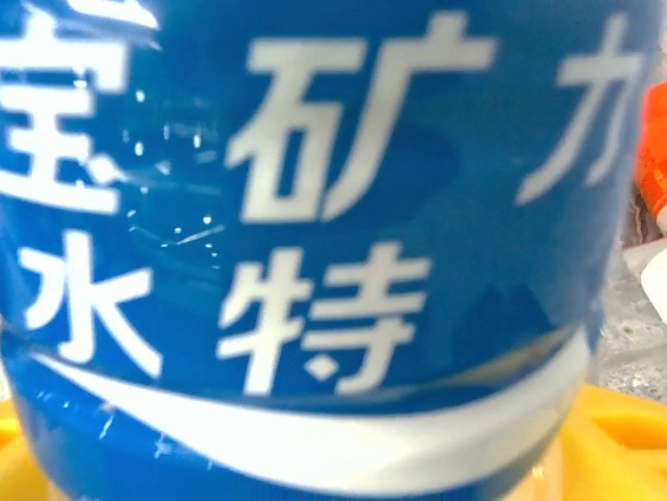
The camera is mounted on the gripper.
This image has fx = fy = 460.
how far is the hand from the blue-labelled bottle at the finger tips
2.3 in
